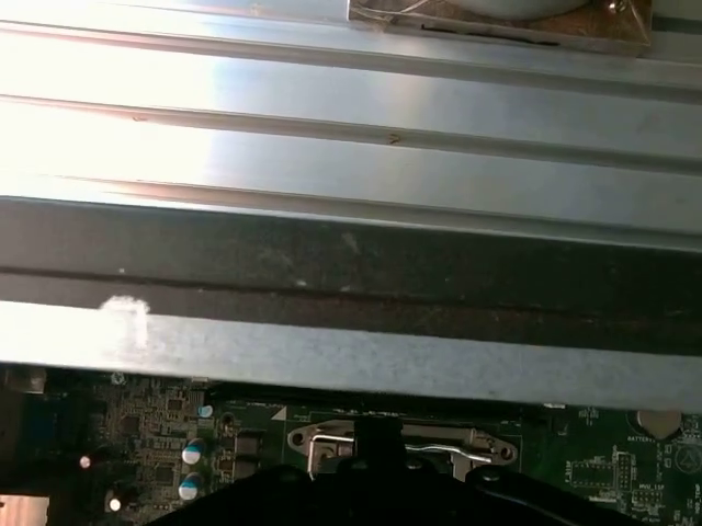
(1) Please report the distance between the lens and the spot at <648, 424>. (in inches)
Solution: 7.6 in.
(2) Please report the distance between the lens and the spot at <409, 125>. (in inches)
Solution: 9.0 in.
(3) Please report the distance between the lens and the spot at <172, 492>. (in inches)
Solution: 7.5 in.
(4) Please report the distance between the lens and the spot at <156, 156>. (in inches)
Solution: 8.9 in.
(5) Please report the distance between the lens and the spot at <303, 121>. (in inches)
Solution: 9.0 in.
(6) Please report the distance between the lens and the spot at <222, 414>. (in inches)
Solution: 7.6 in.
